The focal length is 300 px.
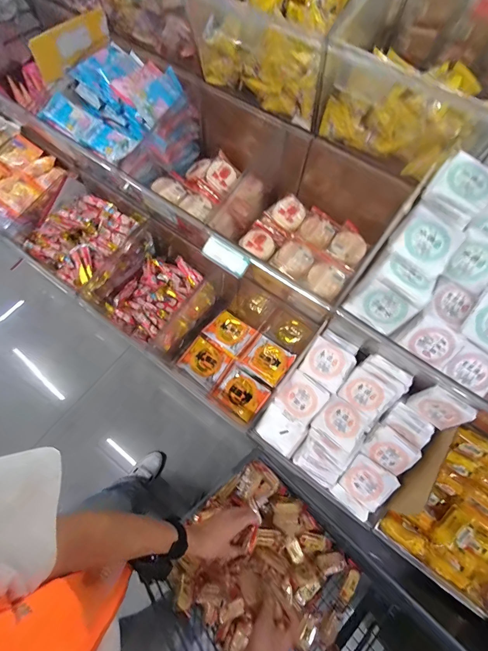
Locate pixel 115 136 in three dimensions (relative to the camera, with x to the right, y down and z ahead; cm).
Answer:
(-28.4, -41.6, 66.9)

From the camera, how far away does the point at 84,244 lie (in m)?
0.813

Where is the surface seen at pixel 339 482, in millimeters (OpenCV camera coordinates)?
(194, 317, 615)

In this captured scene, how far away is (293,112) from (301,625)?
1234 mm

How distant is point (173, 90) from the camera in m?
0.675

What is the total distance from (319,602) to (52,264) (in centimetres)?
116.6

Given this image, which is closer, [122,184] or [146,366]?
[122,184]

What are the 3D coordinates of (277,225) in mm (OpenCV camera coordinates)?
(80, -240, 730)

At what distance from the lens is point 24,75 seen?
84.2 cm

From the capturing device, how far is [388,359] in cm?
62.3

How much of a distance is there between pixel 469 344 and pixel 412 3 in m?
0.654

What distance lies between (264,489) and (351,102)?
2.862 feet

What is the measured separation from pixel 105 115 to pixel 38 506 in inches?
33.37

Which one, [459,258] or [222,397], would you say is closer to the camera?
[459,258]

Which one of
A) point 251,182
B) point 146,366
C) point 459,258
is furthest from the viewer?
point 146,366

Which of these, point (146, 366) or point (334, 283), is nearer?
point (334, 283)

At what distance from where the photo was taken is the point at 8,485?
0.270 meters

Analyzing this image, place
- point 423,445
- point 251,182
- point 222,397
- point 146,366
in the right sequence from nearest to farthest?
point 423,445 → point 251,182 → point 222,397 → point 146,366

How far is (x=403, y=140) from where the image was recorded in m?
0.566

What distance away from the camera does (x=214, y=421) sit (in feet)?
4.700

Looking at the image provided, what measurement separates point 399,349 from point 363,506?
0.323 m

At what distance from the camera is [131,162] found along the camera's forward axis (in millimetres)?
658

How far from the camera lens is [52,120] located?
68.2cm
